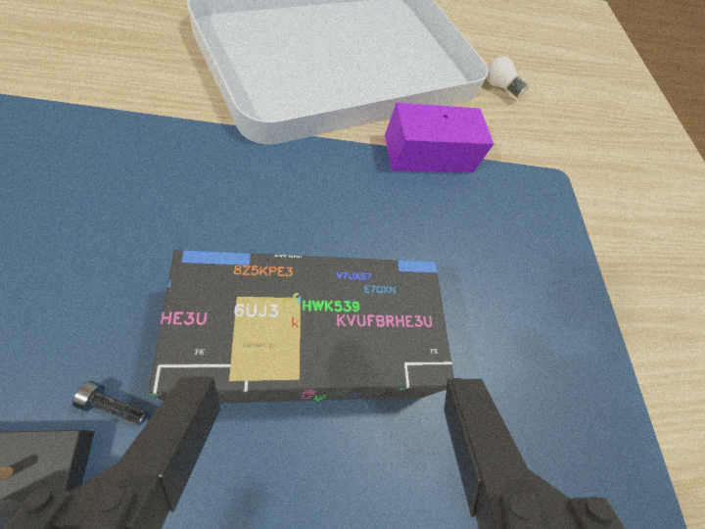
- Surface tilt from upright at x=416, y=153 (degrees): 0
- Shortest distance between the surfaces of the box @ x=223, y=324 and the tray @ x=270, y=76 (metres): 0.132
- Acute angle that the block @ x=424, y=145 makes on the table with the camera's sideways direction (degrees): 8
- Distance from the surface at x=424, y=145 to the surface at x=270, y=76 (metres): 0.166
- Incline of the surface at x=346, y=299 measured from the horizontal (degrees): 0
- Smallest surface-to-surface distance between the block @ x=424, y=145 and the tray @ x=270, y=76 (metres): 0.017
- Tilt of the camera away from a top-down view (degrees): 28
